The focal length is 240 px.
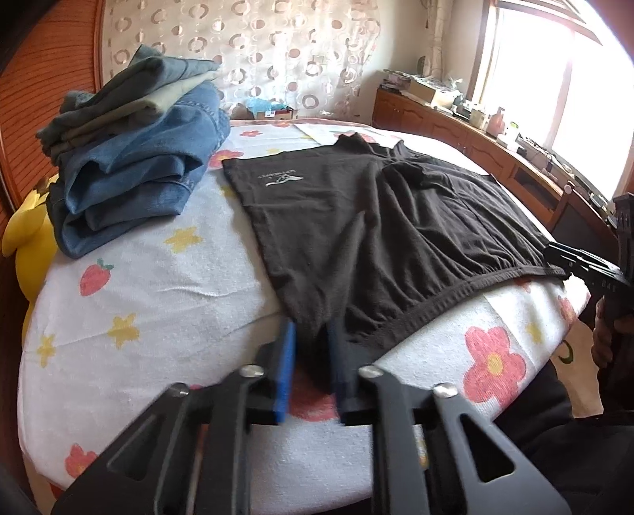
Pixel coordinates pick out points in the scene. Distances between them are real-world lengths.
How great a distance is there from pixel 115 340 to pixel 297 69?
214.2 centimetres

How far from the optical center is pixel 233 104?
156.4 centimetres

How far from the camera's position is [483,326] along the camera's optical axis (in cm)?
14.3

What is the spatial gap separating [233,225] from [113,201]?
0.364 ft

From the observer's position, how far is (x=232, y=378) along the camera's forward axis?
72 millimetres

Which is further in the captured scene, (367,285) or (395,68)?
(395,68)

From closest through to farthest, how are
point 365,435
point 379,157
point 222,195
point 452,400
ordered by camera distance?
point 452,400, point 365,435, point 222,195, point 379,157

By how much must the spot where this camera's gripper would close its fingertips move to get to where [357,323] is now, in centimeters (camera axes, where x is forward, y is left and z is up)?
(0.1, -2.6, 0.4)

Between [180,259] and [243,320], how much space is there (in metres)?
0.068

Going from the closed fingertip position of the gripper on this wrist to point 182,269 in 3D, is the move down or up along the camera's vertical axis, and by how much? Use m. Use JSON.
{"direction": "up", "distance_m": 0.034}

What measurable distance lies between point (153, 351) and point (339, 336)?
0.326 feet

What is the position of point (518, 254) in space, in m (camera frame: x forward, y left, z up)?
(0.197, -0.224, 0.015)

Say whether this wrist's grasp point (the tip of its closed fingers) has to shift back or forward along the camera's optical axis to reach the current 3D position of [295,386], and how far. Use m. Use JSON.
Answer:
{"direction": "back", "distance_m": 0.021}

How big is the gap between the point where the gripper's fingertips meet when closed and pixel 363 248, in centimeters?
7.3

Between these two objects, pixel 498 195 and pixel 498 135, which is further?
pixel 498 135

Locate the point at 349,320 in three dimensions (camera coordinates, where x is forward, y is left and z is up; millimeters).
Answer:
(134, -21, -29)

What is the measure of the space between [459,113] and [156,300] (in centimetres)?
212.8

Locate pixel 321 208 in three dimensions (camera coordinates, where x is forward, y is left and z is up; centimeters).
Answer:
(20.3, -0.9, 5.0)

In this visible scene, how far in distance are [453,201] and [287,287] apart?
0.227 metres

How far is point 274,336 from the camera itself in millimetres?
126

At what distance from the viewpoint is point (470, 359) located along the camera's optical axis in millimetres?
125

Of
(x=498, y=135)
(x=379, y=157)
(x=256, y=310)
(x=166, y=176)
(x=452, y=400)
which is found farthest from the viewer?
(x=498, y=135)

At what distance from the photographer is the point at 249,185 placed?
21.9cm

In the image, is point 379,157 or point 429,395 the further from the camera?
point 379,157

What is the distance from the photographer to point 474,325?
5.60 inches

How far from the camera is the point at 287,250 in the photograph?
165 millimetres

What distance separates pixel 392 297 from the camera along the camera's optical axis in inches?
5.67
